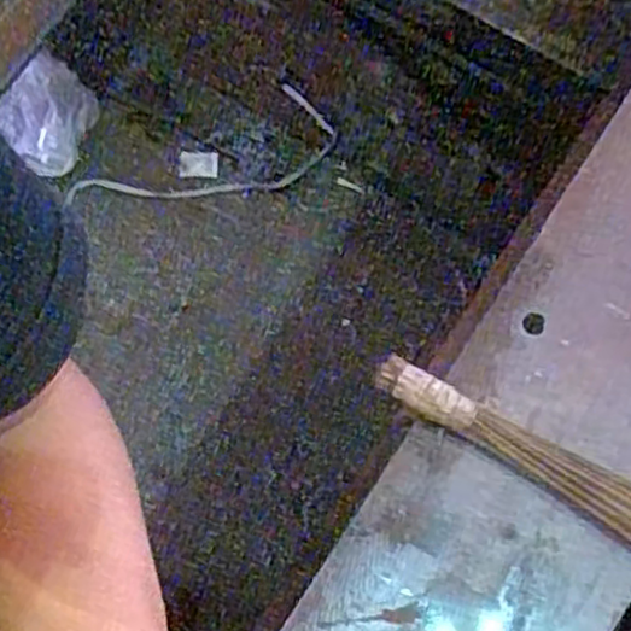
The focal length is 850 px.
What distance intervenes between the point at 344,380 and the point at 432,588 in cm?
12.4

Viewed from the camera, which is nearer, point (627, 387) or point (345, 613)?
point (345, 613)

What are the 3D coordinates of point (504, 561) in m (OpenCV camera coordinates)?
(0.104, 0.136, 0.466)

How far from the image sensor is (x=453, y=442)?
0.478 metres

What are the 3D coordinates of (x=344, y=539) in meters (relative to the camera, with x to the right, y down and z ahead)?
(0.016, 0.125, 0.463)

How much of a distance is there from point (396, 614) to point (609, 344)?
20.0 centimetres

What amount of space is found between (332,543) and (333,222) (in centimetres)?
17.5

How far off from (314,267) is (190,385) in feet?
0.303

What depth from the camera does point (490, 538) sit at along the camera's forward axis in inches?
18.44

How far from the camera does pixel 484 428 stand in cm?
48.0

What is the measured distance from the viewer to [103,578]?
0.349 metres

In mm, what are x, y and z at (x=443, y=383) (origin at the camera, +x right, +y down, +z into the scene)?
(70, 39, 479)

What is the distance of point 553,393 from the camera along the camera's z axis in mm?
494

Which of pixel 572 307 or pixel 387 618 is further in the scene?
pixel 572 307

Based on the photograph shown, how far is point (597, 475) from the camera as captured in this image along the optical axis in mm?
477

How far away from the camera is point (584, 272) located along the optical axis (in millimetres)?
525

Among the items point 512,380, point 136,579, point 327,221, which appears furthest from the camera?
point 512,380

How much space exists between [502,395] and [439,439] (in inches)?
1.74

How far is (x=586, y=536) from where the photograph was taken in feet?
1.541

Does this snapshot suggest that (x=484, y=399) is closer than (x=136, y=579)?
No

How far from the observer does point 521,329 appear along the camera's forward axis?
504mm

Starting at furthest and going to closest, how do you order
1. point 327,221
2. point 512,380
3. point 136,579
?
point 512,380, point 327,221, point 136,579

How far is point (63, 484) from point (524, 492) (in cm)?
25.7
